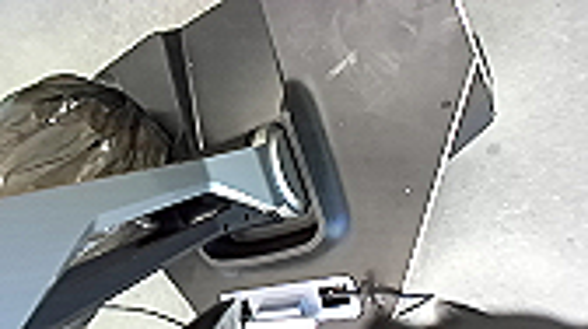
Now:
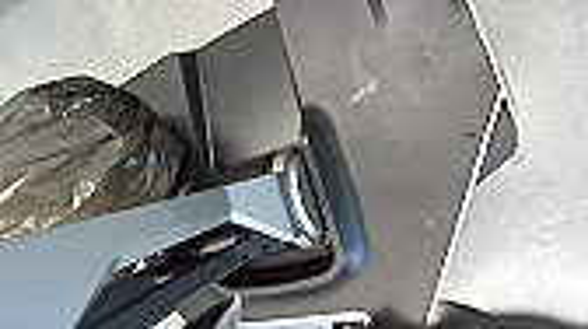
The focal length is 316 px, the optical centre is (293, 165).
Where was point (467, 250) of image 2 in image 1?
[436, 231]
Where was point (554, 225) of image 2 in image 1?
[519, 215]
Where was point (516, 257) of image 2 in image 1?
[480, 241]
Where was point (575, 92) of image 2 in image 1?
[559, 89]
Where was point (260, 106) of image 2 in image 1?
[246, 80]
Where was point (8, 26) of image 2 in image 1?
out of view
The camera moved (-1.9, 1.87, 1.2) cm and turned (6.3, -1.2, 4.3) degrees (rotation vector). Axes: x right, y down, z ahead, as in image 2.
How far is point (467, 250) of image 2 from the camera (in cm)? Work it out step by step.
Same point in image 1: (436, 231)
Lens distortion: small
Without the rotation = (436, 231) rotated by (-6.3, 1.2, -4.3) degrees = (454, 257)
Shift in x = 454 − 467 = -13 px
Pixels from centre = 454 − 293 = 161 px
Depth = (focal length × move right − pixels from centre × move ahead) ÷ shift = (316 × (-1.9) − 161 × 1.2) ÷ (-13) = (-600.4 − 193.2) ÷ (-13) = -793.6 ÷ (-13) = 61.0 cm
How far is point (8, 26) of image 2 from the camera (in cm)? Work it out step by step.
Same point in image 1: out of view, so can't triangulate
Depth by eye ≈ 111.3 cm
